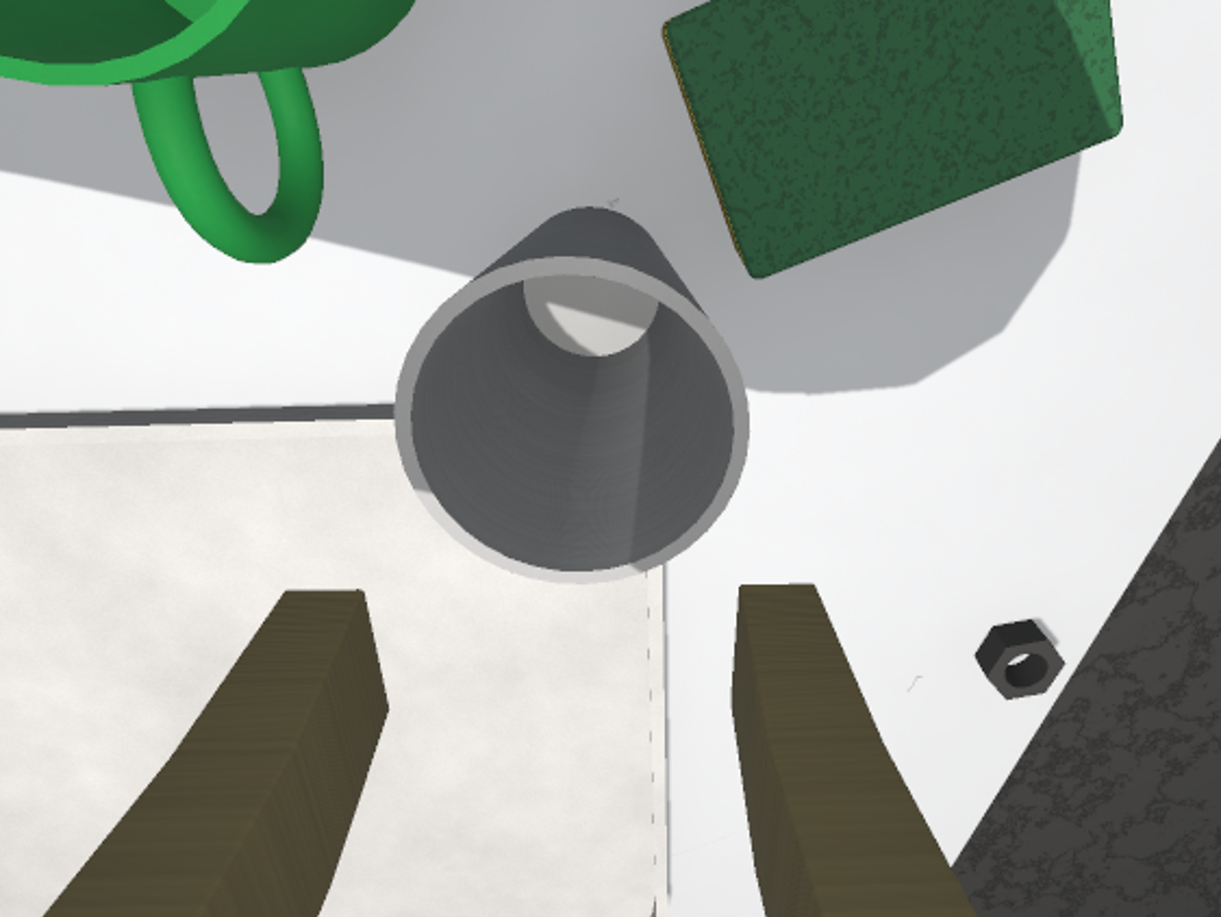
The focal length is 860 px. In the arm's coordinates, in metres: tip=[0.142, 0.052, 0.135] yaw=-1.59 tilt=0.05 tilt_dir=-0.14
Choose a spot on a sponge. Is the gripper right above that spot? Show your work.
Sponge: at (883, 107)
Going straight down, the gripper lands at: (593, 311)
Gap right in the picture ≈ 0.072 m
Gap up in the picture ≈ 0.057 m
Picture right, in the arm's axes = (cos(yaw), sin(yaw)) = (cos(-1.59), sin(-1.59)) = (-0.019, -1.000)
Picture up, in the arm's axes = (-sin(yaw), cos(yaw)) = (1.000, -0.019)
Move = gap right × picture right + gap up × picture up = 0.072 × (-0.019, -1.000) + 0.057 × (1.000, -0.019) = (0.056, -0.073) m
New position = tip + move = (0.142, 0.052) + (0.056, -0.073) = (0.198, -0.021) m
Distance to move = √(0.056² + (-0.073)²) = 0.092 m
Lined up (within 0.02 m)? 0.092 ≥ 0.02, so no
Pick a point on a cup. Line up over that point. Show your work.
Cup: at (574, 407)
Going straight down, the gripper lands at: (593, 311)
Gap right in the picture ≈ -0.005 m
Gap up in the picture ≈ -0.017 m
Picture right, in the arm's axes = (cos(yaw), sin(yaw)) = (cos(-1.59), sin(-1.59)) = (-0.019, -1.000)
Picture up, in the arm's axes = (-sin(yaw), cos(yaw)) = (1.000, -0.019)
Move = gap right × picture right + gap up × picture up = -0.005 × (-0.019, -1.000) + (-0.017) × (1.000, -0.019) = (-0.017, 0.005) m
New position = tip + move = (0.142, 0.052) + (-0.017, 0.005) = (0.125, 0.057) m
Distance to move = √((-0.017)² + 0.005²) = 0.018 m
Lined up to begin with (within 0.02 m)? 0.018 < 0.02, so yes
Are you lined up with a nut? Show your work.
Nut: at (1028, 668)
Going straight down, the gripper lands at: (593, 311)
Gap right in the picture ≈ 0.163 m
Gap up in the picture ≈ -0.138 m
Picture right, in the arm's axes = (cos(yaw), sin(yaw)) = (cos(-1.59), sin(-1.59)) = (-0.019, -1.000)
Picture up, in the arm's axes = (-sin(yaw), cos(yaw)) = (1.000, -0.019)
Move = gap right × picture right + gap up × picture up = 0.163 × (-0.019, -1.000) + (-0.138) × (1.000, -0.019) = (-0.141, -0.160) m
New position = tip + move = (0.142, 0.052) + (-0.141, -0.160) = (0.001, -0.108) m
Distance to move = √((-0.141)² + (-0.160)²) = 0.213 m
Lined up (within 0.02 m)? 0.213 ≥ 0.02, so no
